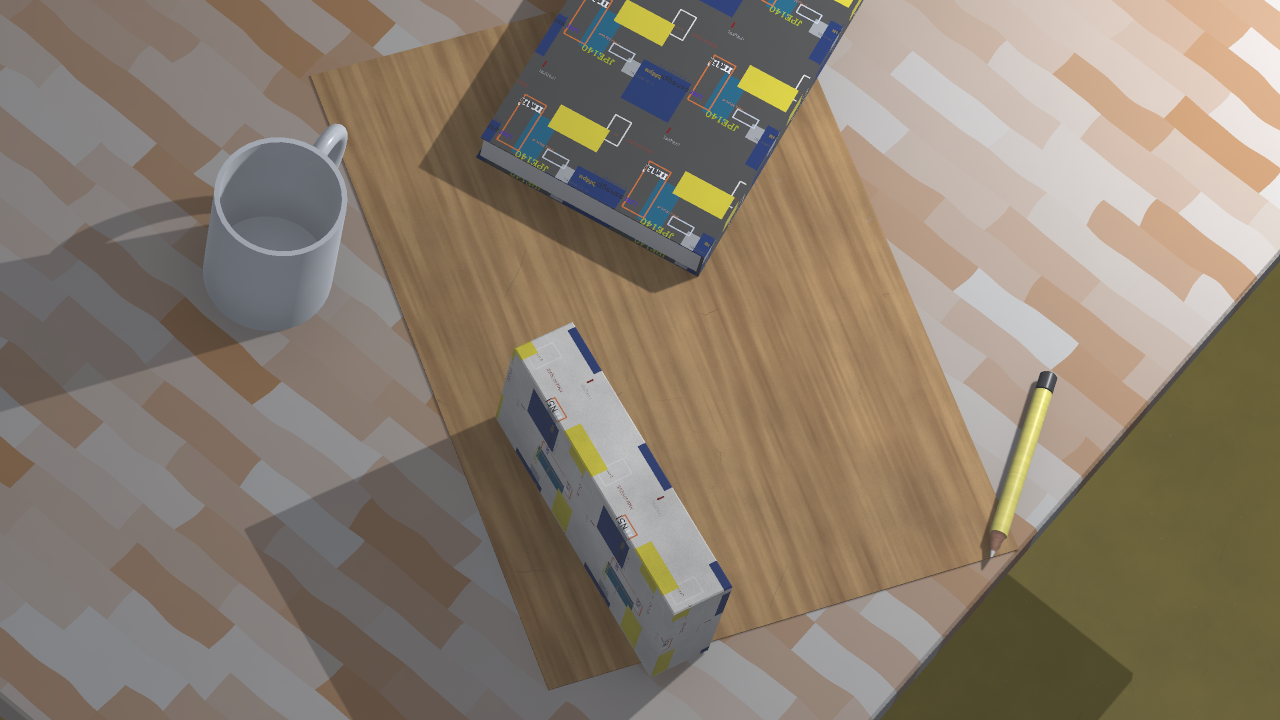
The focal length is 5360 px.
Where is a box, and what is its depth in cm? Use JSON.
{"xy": [612, 500], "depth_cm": 288.1}
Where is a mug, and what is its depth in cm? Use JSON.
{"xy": [276, 230], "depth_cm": 302.1}
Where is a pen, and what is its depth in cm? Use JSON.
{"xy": [1021, 459], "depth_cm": 301.5}
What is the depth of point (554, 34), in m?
3.08
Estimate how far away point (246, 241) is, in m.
2.91
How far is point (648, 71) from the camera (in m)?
3.07
